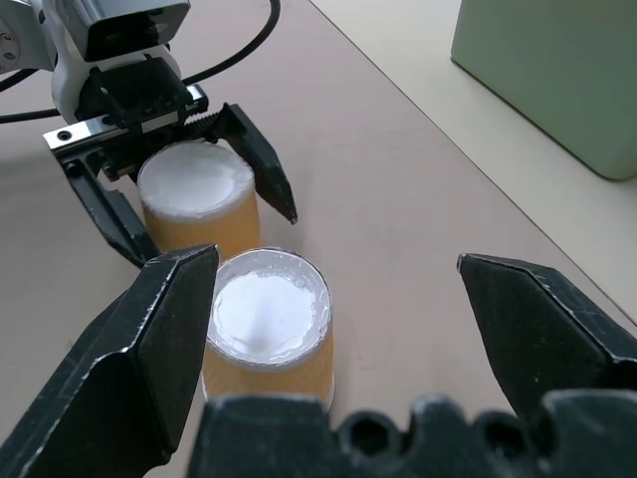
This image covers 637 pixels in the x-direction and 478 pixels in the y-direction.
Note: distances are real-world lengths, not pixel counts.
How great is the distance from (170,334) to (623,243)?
341 mm

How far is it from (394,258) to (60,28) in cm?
21.5

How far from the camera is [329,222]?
10.89 inches

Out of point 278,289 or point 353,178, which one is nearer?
point 278,289

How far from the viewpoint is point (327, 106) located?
0.376 m

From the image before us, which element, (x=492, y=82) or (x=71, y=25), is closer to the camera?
(x=71, y=25)

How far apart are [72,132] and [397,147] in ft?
0.821

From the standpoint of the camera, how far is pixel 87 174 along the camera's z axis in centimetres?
17.8

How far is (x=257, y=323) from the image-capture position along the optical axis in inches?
5.62

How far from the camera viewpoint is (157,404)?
0.204 feet

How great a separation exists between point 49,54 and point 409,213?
0.244 metres

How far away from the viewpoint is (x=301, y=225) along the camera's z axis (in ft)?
0.890

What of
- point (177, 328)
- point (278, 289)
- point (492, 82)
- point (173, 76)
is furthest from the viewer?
point (492, 82)

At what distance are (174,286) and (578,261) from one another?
294 millimetres

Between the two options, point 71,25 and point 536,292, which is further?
point 71,25

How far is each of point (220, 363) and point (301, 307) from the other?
0.035 metres

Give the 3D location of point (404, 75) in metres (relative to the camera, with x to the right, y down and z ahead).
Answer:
(0.101, -0.179, 0.435)

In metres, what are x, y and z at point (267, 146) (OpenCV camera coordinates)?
(-0.026, -0.050, 0.218)

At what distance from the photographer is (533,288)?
0.072 m

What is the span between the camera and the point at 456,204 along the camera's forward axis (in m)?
0.303

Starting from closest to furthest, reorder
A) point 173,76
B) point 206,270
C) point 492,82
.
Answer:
point 206,270 → point 173,76 → point 492,82

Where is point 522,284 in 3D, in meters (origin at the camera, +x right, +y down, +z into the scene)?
(0.040, 0.009, 0.076)

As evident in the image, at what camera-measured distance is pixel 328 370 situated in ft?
0.563
